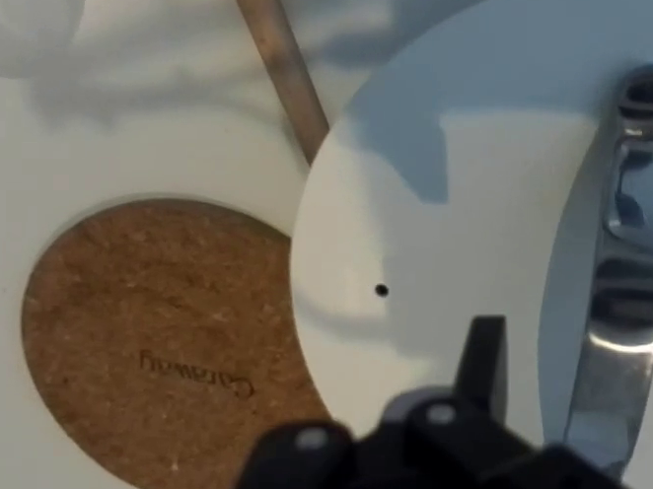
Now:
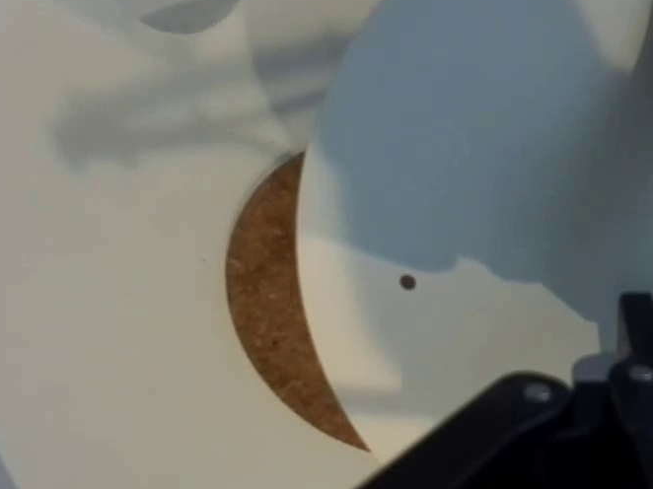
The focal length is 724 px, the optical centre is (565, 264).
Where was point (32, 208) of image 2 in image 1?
out of view
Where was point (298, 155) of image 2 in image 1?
[106, 210]
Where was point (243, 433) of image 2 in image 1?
[27, 459]
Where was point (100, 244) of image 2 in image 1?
out of view
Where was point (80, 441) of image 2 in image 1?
out of view
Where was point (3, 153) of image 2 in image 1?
out of view
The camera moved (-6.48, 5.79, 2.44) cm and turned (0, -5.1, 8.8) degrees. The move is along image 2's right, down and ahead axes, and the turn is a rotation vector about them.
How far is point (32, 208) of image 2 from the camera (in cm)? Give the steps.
Same point in image 1: out of view, so can't triangulate
Depth ≈ 37.0 cm
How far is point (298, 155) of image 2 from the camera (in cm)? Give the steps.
Same point in image 1: (106, 210)
Lens distortion: small
Without the rotation = (106, 210) rotated by (0, 5.1, -8.8) degrees = (189, 275)
Disparity in y = 275 − 155 = 120 px
Pixels from centre = 275 − 264 = 11 px
Depth = (focal length × move down − pixels from centre × move ahead) / disparity = (724 × 5.79 − 11 × 2.44) / 120 = (4191.96 − 26.84) / 120 = 4165.12 / 120 = 34.7 cm
